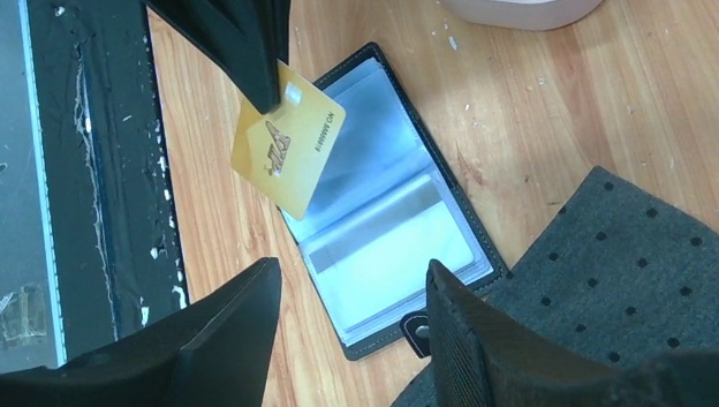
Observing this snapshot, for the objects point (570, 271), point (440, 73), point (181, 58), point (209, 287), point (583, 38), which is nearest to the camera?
point (570, 271)

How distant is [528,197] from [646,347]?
90mm

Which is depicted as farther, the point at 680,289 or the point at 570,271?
the point at 570,271

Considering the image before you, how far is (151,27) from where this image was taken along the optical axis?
1.210 feet

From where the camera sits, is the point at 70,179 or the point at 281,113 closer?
the point at 281,113

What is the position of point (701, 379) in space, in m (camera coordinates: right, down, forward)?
(0.023, 0.012, 0.032)

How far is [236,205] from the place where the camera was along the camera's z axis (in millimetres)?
328

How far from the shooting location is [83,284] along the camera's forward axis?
1.224ft

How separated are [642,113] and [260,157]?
19.0 cm

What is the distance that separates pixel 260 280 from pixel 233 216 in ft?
0.70

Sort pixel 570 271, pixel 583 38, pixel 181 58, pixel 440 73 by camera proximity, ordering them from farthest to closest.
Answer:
pixel 181 58 > pixel 440 73 > pixel 583 38 > pixel 570 271

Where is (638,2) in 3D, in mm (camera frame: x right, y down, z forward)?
(139, -100, 243)

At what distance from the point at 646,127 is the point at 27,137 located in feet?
1.47

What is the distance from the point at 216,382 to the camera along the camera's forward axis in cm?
8.8

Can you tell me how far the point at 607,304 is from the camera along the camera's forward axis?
0.22 m

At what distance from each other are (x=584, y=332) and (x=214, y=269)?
227 mm

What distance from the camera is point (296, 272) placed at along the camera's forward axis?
0.31m

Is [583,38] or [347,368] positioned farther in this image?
[347,368]

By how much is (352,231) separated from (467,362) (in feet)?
0.67

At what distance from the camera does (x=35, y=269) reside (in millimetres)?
394

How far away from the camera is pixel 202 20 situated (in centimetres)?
22.0

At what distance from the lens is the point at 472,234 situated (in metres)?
0.26

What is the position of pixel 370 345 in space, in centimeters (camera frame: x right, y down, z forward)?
(0.6, 7.9, 27.6)
